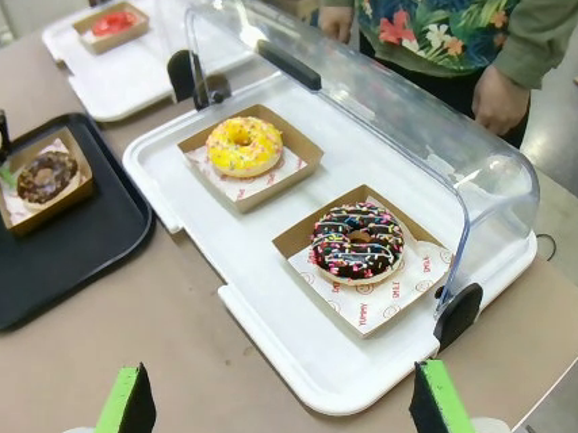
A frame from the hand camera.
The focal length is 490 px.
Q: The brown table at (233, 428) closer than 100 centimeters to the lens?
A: Yes
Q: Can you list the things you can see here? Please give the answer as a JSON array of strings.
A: ["donuts", "cardboard boxes", "printed liner paper", "white trays", "black tray", "clear cover", "table", "person", "gripper fingers"]
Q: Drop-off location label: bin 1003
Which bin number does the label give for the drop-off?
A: The label gives bin 1003.
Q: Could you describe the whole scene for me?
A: A brownish table holds white trays and a black tray with donuts in open cardboard boxes. The middle white tray has a yellow-iced donut and a dark one with colorful sprinkles, next to a clear curved cover. A person in a floral top with green sleeves stands behind the table, and black and green gripper fingers show at the bottom edge.
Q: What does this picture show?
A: Decorated donuts sit in cardboard boxes on trays on a table, with a clear cover raised over the middle tray and a person standing behind it.
